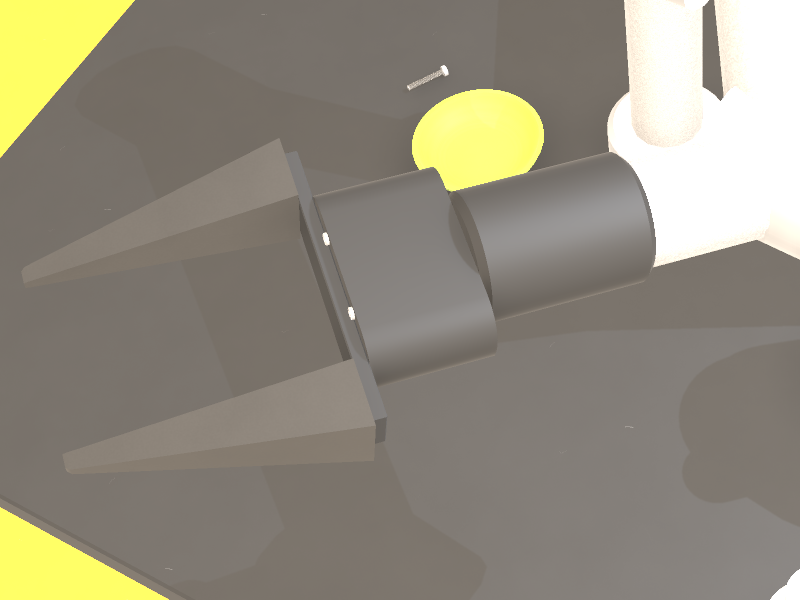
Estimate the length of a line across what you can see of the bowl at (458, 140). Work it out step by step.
Real size: about 8.8 cm
Edge pixels: (412, 152), (540, 120)
Apparent size = sqrt((540 - 412)^2 + (152 - 120)^2) = 132 px
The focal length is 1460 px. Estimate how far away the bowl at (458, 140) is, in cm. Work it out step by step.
Distance = focal length * real size / apparent size = 1460 * 8.8 / 132 = 97.3 cm
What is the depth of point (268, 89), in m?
1.063
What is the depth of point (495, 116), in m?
1.002
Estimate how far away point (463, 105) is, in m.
1.003
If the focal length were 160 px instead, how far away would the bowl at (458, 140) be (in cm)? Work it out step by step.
Distance = focal length * real size / apparent size = 160 * 8.8 / 132 = 10.7 cm
